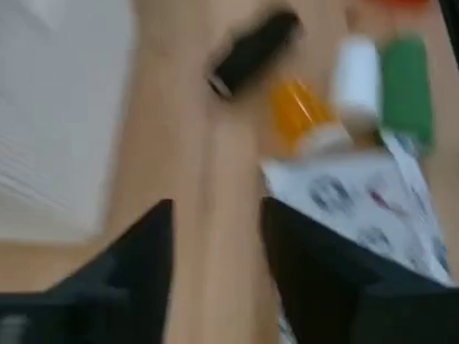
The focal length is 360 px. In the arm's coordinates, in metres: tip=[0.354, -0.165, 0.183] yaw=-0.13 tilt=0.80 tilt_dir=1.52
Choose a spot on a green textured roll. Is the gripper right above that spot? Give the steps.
Green textured roll: pixel (405, 72)
Going straight down, the gripper lands at: (217, 278)
Error right in the image ≈ 0.161 m
Error up in the image ≈ 0.153 m
Image right, in the arm's axes = (cos(yaw), sin(yaw)) = (cos(-0.13), sin(-0.13)) = (0.992, -0.130)
Image up, in the arm's axes = (-sin(yaw), cos(yaw)) = (0.130, 0.992)
Move = error right · image right + error up · image up = 0.161 · (0.992, -0.130) + 0.153 · (0.130, 0.992) = (0.180, 0.131) m
New position = tip + move = (0.354, -0.165) + (0.180, 0.131) = (0.534, -0.034) m
Length of the move = √(0.180² + 0.131²) = 0.223 m
Lined up (within 0.02 m)? 0.223 ≥ 0.02, so no
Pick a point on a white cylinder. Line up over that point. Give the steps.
White cylinder: pixel (355, 92)
Going straight down, the gripper lands at: (217, 278)
Error right in the image ≈ 0.117 m
Error up in the image ≈ 0.136 m
Image right, in the arm's axes = (cos(yaw), sin(yaw)) = (cos(-0.13), sin(-0.13)) = (0.992, -0.130)
Image up, in the arm's axes = (-sin(yaw), cos(yaw)) = (0.130, 0.992)
Move = error right · image right + error up · image up = 0.117 · (0.992, -0.130) + 0.136 · (0.130, 0.992) = (0.134, 0.120) m
New position = tip + move = (0.354, -0.165) + (0.134, 0.120) = (0.488, -0.045) m
Length of the move = √(0.134² + 0.120²) = 0.180 m
Already lined up (within 0.02 m)? 0.180 ≥ 0.02, so no
